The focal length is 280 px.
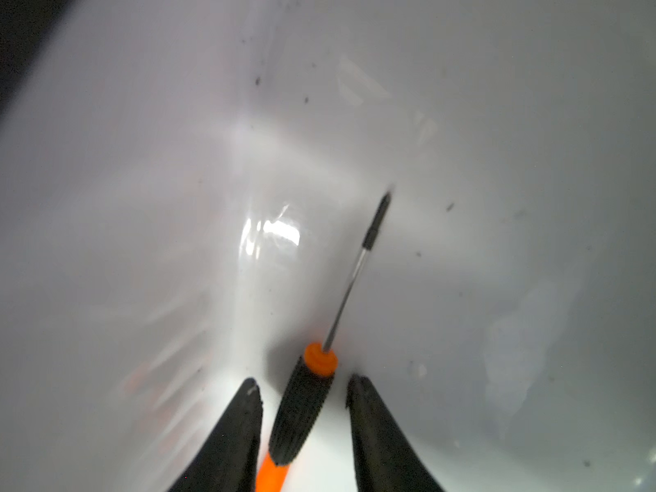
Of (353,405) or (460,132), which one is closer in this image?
(460,132)

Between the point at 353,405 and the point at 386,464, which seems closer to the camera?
the point at 386,464

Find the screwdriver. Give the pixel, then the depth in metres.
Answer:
[302,420], 0.097 metres

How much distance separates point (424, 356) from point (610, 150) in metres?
0.069

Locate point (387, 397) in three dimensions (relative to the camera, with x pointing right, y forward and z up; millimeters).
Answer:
(21, 101, -50)

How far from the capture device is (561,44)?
0.067m

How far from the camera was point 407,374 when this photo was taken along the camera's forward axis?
3.86 inches

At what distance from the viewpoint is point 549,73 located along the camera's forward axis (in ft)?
0.224

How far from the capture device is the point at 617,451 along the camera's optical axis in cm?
9.4

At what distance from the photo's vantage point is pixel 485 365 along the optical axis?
0.303ft

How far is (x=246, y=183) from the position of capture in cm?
8.0

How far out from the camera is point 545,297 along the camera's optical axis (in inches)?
3.23

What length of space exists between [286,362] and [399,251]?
56 mm

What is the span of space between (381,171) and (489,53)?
3.5 centimetres

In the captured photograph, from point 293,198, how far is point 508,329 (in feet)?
0.239

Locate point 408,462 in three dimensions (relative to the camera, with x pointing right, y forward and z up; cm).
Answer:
(1.8, 6.7, -4.7)

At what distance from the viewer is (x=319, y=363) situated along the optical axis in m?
0.096
